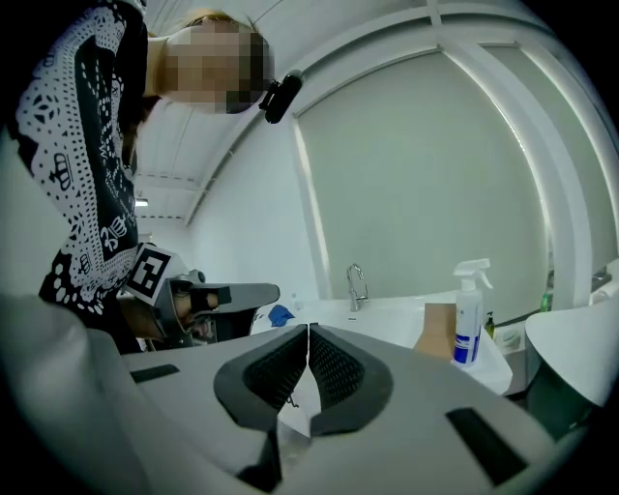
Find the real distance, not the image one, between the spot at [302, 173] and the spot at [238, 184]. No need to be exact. 0.93 m or so.
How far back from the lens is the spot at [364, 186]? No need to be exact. I'd estimate 0.89 m.
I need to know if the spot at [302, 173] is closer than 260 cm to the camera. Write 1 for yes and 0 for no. 1
